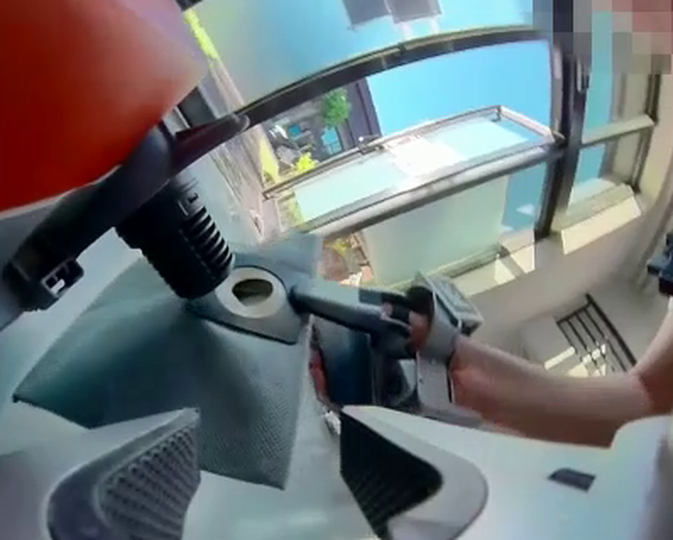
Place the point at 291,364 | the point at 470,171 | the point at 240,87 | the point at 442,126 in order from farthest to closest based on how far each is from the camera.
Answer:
1. the point at 442,126
2. the point at 470,171
3. the point at 240,87
4. the point at 291,364

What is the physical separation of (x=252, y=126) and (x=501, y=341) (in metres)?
3.504

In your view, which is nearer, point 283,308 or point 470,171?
point 283,308

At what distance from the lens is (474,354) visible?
203 mm

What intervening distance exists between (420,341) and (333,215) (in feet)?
5.026

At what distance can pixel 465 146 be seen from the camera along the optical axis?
1.850 meters

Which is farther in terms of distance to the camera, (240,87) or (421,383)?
(240,87)

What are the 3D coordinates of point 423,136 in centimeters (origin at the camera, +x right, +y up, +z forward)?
(76.9, 112.9, 210.3)

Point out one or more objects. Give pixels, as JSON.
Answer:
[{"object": "inlet", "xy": [178, 232]}]

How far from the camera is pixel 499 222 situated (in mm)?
2165

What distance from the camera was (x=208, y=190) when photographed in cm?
111.4

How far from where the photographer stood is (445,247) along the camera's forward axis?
7.330 feet

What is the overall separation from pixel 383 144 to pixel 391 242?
0.836m

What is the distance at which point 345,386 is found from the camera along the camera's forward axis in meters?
0.214

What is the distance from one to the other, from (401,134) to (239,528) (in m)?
2.565

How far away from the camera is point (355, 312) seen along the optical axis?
207 mm

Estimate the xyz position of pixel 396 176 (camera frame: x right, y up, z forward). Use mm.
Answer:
(432, 650, 1798)

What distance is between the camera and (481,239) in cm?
226.0
